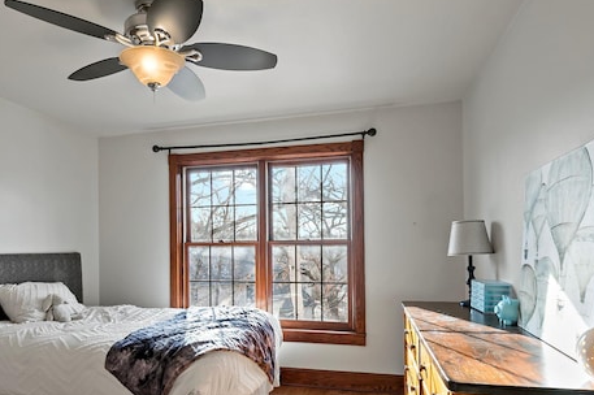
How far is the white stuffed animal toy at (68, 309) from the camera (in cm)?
312.7
